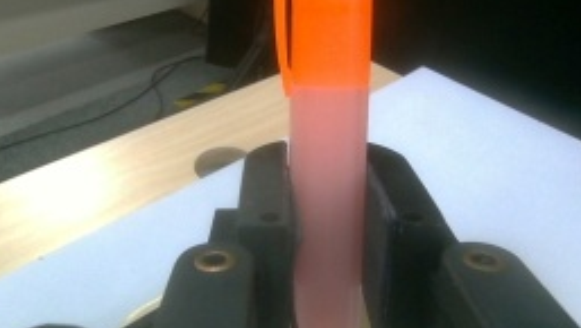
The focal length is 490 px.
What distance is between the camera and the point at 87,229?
1.065 feet

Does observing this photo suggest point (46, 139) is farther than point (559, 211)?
Yes

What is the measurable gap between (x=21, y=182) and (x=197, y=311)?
0.34 meters

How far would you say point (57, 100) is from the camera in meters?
1.59

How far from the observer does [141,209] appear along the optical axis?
31.3 centimetres

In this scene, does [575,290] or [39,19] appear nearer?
[575,290]

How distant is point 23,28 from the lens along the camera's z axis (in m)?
1.34

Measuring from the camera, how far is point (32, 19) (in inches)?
52.95

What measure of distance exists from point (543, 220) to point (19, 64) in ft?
6.06

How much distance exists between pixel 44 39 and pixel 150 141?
121.4 cm

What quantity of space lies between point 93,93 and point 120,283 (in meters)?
1.52

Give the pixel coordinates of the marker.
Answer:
[328, 164]

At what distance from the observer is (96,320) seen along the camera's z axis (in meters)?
0.25

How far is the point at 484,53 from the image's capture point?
0.67m

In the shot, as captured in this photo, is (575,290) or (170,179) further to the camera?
(170,179)

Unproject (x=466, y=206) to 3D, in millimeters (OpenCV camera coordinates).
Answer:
(123, 30, 349)

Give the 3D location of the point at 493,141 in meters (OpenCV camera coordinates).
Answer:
(0.170, -0.019, 0.417)

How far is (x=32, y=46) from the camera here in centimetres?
138.0
